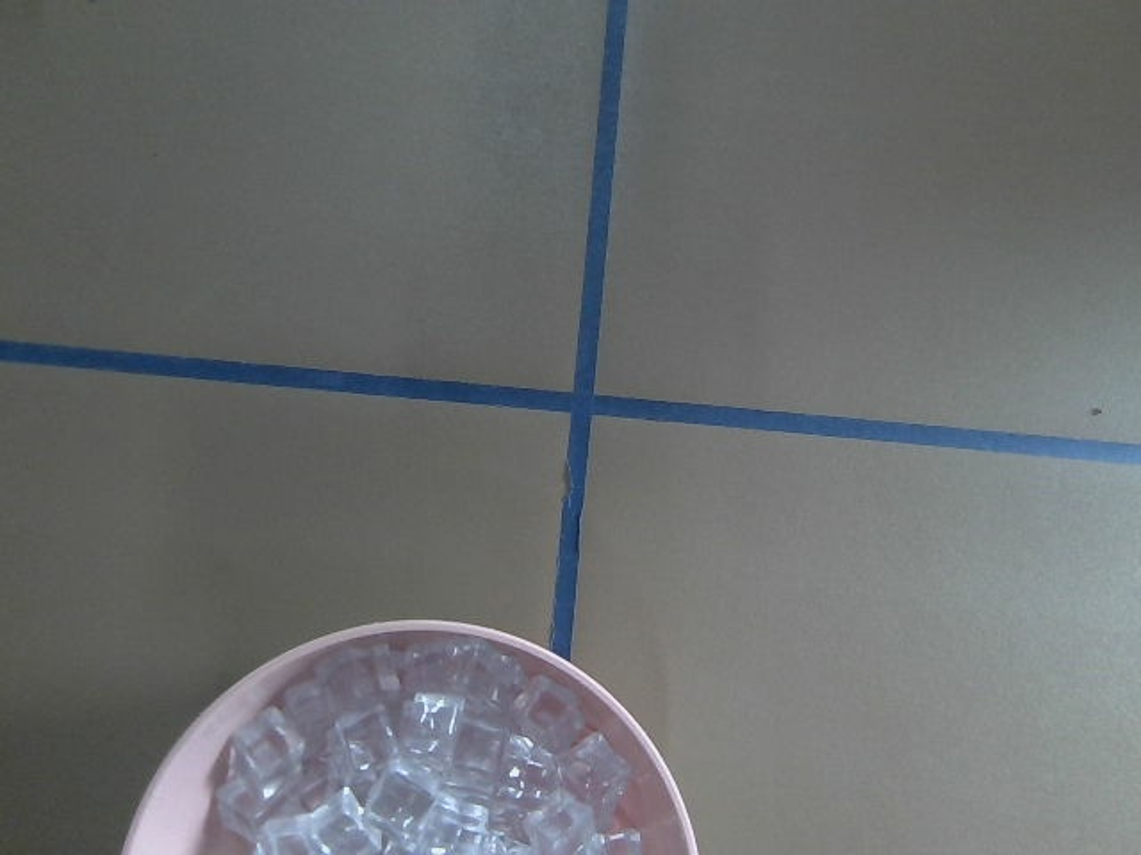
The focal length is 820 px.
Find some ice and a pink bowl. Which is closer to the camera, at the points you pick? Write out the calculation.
Ice: pixel (548, 716), depth ≈ 33.7 cm
Pink bowl: pixel (175, 818), depth ≈ 30.2 cm
Compare the depths: 30.2 < 33.7
Answer: pink bowl
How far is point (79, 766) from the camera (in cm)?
37.1
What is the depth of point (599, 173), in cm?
41.6
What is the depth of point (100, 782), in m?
0.37
